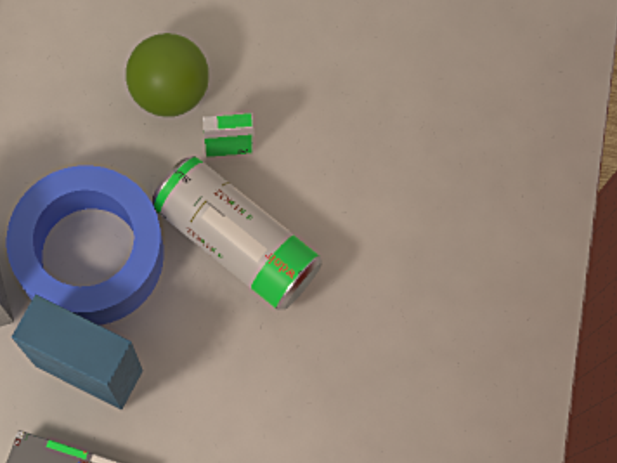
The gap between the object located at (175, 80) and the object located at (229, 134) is 2.1 cm.
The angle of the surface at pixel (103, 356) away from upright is 90°.
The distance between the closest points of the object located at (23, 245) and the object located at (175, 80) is 6.1 cm.
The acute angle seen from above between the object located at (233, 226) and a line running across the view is 39°.
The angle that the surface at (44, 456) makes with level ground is 0°.
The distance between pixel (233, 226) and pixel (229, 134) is 7.6 cm.
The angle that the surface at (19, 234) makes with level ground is 0°.
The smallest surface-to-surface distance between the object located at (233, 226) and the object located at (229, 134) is 1.2 cm.
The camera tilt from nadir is 17°.
